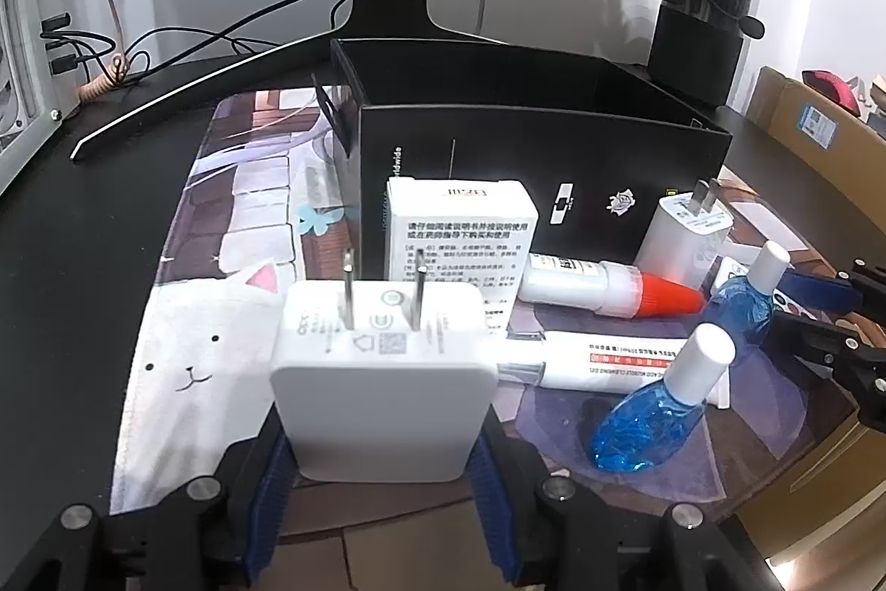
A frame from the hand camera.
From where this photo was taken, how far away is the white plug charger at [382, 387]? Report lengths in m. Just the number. 0.084
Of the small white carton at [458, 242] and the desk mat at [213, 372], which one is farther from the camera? desk mat
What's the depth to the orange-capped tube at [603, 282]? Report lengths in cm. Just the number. 15.4
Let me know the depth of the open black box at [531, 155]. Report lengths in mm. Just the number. 145
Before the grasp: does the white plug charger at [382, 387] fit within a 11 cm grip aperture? Yes
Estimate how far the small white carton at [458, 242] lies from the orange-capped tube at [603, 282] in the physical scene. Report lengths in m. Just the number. 0.071
